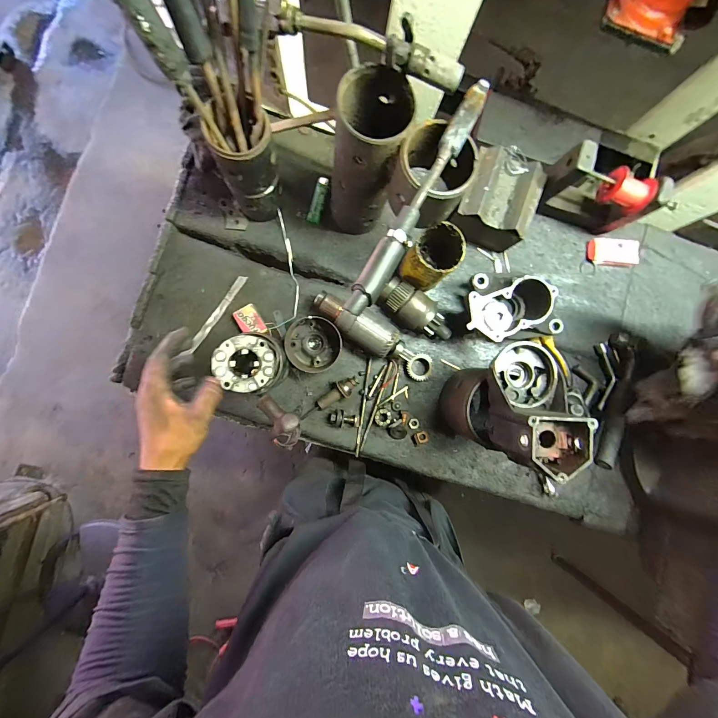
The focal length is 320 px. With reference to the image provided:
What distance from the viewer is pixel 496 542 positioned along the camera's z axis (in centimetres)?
148.9

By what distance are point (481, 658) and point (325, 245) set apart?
22.02 inches

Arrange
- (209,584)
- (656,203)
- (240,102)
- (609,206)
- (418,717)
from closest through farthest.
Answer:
(418,717), (240,102), (656,203), (609,206), (209,584)

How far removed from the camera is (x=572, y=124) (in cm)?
79.9

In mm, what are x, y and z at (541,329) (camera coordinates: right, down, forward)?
(305, -49, 538)

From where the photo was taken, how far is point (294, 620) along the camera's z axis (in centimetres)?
25.3

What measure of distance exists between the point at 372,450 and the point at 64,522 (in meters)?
1.499

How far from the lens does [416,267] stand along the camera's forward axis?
0.497 metres

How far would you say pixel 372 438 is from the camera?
1.875ft

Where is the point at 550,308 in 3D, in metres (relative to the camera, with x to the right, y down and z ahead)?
(0.303, -0.080, 0.510)

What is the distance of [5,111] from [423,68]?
257.5cm

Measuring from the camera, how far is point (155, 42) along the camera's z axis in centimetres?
30.3

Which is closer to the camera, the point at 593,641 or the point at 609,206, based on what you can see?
the point at 609,206

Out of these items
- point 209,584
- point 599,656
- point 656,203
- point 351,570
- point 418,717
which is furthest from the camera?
point 599,656

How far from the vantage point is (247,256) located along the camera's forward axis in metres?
0.602

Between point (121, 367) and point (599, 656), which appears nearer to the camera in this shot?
point (121, 367)

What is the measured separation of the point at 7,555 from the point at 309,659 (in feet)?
5.461

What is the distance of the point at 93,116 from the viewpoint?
1.437 metres

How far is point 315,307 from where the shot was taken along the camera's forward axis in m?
0.548

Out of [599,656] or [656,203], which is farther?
[599,656]

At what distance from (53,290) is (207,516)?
3.669 ft

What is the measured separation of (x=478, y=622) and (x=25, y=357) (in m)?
1.769

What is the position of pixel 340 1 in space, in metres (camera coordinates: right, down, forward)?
(-0.023, -0.433, 0.390)
